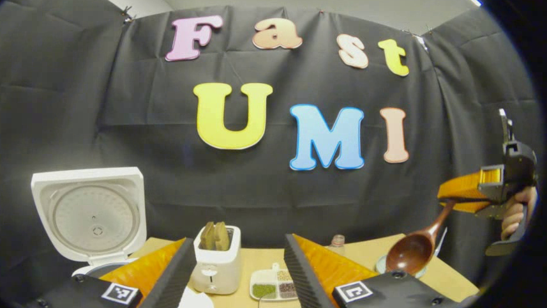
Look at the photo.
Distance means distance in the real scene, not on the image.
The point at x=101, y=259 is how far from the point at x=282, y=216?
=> I get 74 cm.
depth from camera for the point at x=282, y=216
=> 89 cm.
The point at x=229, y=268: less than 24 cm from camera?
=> No
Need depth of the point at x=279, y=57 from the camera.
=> 88 cm or so.
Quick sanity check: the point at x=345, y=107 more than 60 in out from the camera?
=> No
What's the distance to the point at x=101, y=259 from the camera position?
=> Roughly 29 cm from the viewpoint.
